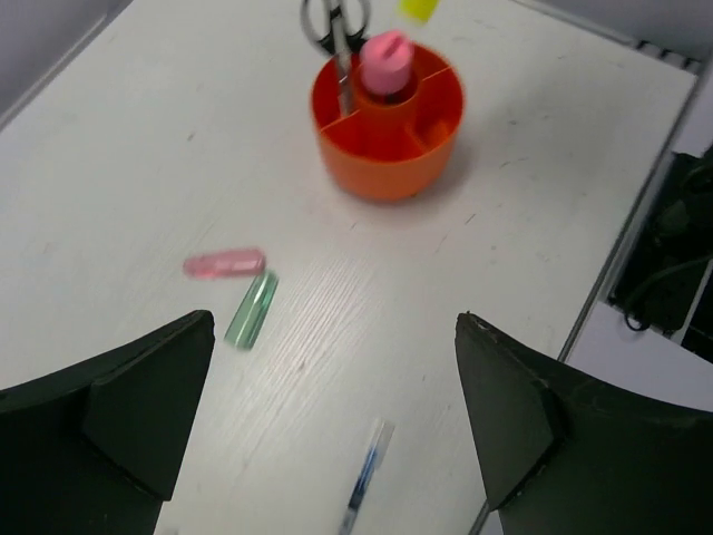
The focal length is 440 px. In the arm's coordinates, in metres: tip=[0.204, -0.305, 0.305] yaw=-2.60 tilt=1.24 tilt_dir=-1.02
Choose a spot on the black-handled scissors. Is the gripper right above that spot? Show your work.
Black-handled scissors: pixel (330, 39)
Spot straight below the gripper: (352, 395)
Gap right in the picture ~ -0.020 m
Gap up in the picture ~ 0.325 m
Picture right, in the arm's axes = (cos(yaw), sin(yaw)) = (cos(-2.60), sin(-2.60)) = (-0.857, -0.516)
Picture up, in the arm's axes = (-sin(yaw), cos(yaw)) = (0.516, -0.857)
Move = gap right * picture right + gap up * picture up = -0.020 * (-0.857, -0.516) + 0.325 * (0.516, -0.857) = (0.185, -0.268) m
New position = tip + move = (0.204, -0.305) + (0.185, -0.268) = (0.389, -0.573) m
Length of the move = sqrt(0.185**2 + (-0.268)**2) = 0.326 m
Lined up (within 0.02 m)? 0.326 >= 0.02, so no
